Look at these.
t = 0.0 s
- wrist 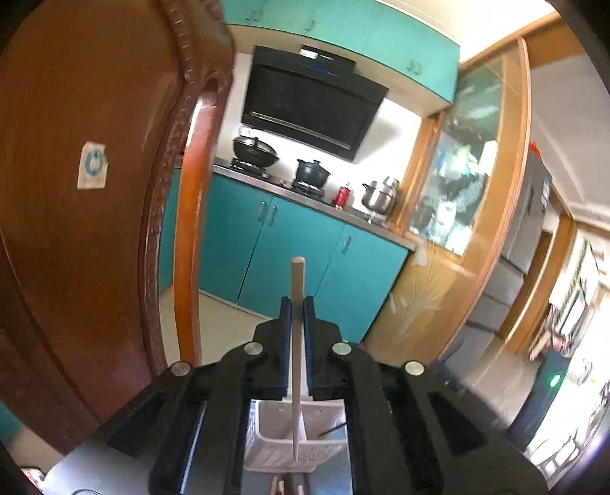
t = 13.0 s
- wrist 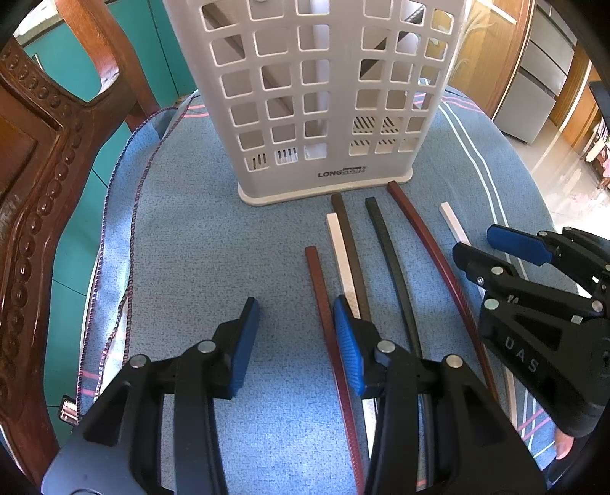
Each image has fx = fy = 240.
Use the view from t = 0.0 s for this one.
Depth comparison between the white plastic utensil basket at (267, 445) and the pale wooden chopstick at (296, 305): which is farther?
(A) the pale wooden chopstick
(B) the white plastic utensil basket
B
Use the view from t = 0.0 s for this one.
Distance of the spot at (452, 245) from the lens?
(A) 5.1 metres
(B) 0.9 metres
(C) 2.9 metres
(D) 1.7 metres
B
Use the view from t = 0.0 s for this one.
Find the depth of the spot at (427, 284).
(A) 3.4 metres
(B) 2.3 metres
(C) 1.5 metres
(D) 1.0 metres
D
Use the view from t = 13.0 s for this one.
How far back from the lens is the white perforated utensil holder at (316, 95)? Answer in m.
0.1 metres.
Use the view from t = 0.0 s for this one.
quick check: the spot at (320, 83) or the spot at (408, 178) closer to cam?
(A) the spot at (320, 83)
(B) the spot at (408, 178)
A
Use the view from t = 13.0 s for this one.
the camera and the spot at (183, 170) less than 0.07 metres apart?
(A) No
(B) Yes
A
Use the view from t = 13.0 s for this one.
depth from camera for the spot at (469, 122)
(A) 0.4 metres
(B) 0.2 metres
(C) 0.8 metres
B
